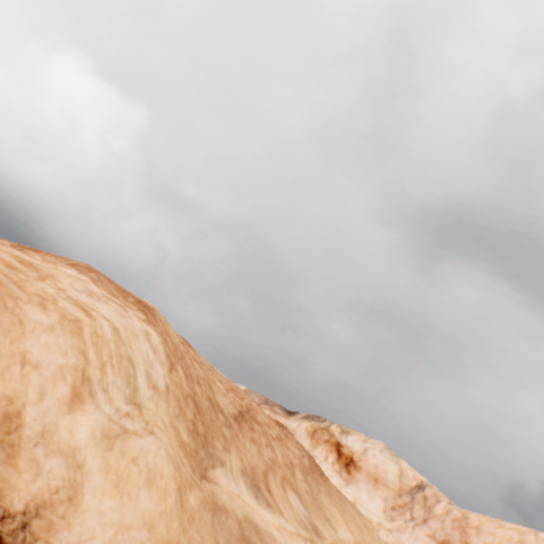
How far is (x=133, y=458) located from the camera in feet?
14.0

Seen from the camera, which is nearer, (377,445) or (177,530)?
(177,530)

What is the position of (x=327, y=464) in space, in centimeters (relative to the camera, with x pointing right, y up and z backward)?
(350, -1228, -3021)

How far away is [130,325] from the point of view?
537cm

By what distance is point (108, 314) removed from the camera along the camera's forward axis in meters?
5.22

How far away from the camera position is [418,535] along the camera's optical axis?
83.5 feet

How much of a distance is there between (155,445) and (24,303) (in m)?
1.66

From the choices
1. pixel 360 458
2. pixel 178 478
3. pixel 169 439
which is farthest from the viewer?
pixel 360 458

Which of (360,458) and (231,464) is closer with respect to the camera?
(231,464)

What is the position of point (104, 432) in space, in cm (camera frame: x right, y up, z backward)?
(-141, -140, -423)

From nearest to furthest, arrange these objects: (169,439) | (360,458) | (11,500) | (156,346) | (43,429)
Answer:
(11,500), (43,429), (169,439), (156,346), (360,458)

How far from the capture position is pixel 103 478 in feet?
13.3

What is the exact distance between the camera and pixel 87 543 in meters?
3.73

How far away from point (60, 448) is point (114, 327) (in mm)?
1403

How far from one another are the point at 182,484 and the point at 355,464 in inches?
1085

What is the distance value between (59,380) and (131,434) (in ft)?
2.50

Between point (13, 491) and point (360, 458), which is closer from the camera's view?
point (13, 491)

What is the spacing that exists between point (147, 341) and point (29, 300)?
131 centimetres

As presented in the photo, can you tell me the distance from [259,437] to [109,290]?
2.82 metres

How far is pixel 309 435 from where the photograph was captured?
105 feet

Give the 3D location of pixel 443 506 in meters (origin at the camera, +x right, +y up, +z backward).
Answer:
(10.23, -14.10, -27.79)

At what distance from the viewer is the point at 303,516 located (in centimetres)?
605

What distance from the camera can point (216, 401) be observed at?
20.6 ft
